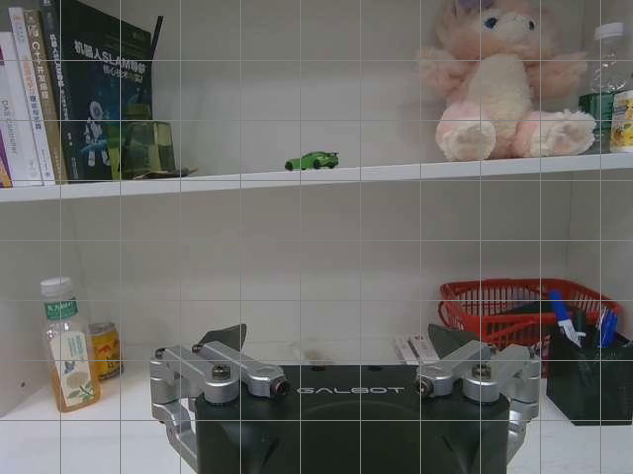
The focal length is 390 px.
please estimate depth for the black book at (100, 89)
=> 59.9 cm.
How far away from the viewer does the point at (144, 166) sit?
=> 62.0 cm.
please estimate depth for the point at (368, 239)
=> 74.8 cm.
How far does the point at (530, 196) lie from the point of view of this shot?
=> 71.9 cm.
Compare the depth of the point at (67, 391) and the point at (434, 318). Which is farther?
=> The point at (434, 318).
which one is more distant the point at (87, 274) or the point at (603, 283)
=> The point at (87, 274).
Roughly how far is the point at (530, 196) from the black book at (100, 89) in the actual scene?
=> 75.6 cm.
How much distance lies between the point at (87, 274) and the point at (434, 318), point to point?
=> 70.8 cm.
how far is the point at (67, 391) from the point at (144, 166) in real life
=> 36.6 cm.
